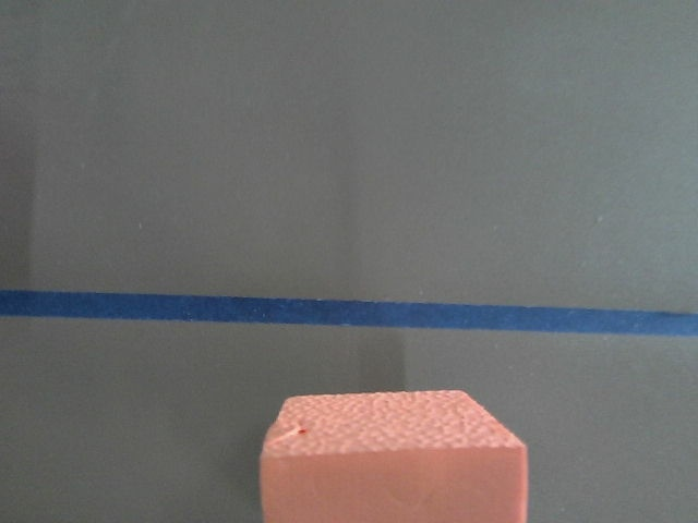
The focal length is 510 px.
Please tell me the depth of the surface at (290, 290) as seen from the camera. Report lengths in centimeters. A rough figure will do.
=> 20 centimeters
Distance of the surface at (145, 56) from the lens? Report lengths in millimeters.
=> 202 millimeters
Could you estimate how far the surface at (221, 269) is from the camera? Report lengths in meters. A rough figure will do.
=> 0.20 meters
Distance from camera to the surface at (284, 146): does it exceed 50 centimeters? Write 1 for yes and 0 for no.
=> 0
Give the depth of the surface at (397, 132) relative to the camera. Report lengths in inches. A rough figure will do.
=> 8 inches
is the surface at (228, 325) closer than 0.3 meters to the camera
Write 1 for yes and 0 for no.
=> 1
